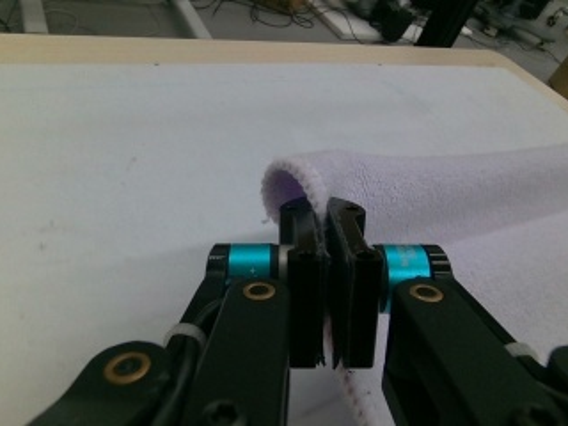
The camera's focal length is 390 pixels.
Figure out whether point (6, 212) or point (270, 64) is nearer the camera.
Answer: Point (6, 212) is closer to the camera.
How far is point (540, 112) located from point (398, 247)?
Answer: 0.381 m
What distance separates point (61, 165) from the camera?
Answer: 0.181 m or so.
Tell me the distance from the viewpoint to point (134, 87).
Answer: Maybe 0.236 m.
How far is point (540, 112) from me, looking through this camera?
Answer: The depth is 0.377 m.
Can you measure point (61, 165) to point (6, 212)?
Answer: 0.034 m or so.
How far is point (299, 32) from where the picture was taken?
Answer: 1.866 m or so.
